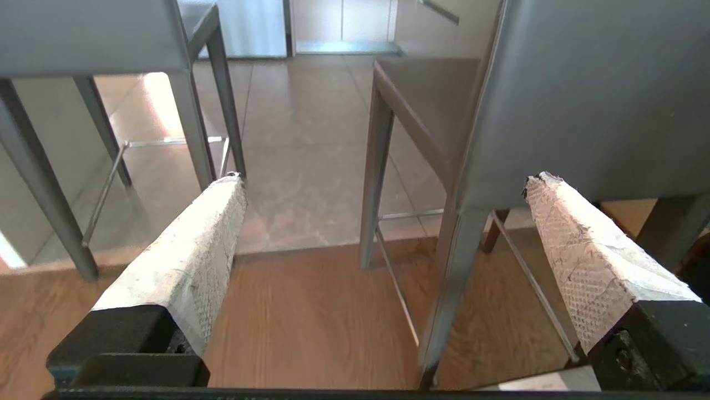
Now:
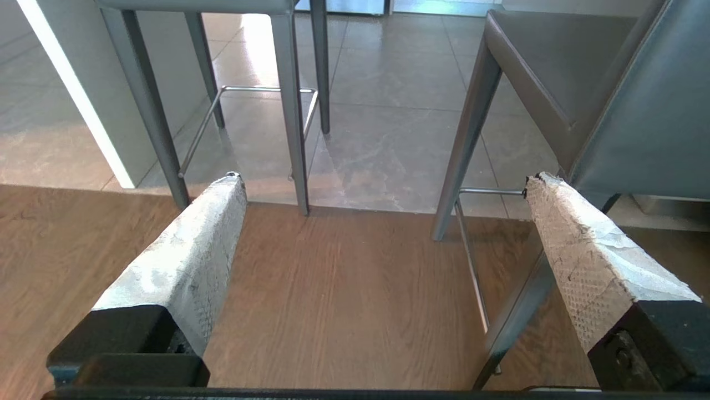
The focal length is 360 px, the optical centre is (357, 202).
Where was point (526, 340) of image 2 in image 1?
[458, 347]
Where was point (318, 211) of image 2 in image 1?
[244, 259]
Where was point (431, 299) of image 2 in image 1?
[367, 327]
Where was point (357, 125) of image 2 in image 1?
[273, 167]
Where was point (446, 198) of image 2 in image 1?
[367, 226]
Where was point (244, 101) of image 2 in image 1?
[151, 156]
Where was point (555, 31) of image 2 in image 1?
[431, 74]
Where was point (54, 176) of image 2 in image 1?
out of view
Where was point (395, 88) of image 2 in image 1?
[306, 127]
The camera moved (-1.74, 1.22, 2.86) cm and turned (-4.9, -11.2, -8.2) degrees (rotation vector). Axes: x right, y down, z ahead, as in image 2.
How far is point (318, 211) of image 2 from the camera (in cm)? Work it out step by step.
Same point in image 1: (244, 259)
Lens distortion: small
Without the rotation = (244, 259) rotated by (4.9, 11.2, 8.2) degrees = (314, 215)
Disparity in x = 314 - 318 = -4 px, too small to triangulate
Depth ≈ 100.7 cm
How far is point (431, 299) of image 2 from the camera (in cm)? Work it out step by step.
Same point in image 1: (367, 327)
Lens distortion: small
Without the rotation = (367, 327) rotated by (4.9, 11.2, 8.2) degrees = (421, 301)
Disparity in x = 421 - 431 = -10 px
Pixels from centre = 421 - 357 = 64 px
Depth = (focal length * move right - pixels from centre * move ahead) / disparity = (360 * (-1.74) - 64 * 2.86) / (-10) = (-626.4 - 183.04) / (-10) = -809.44 / (-10) = 80.9 cm
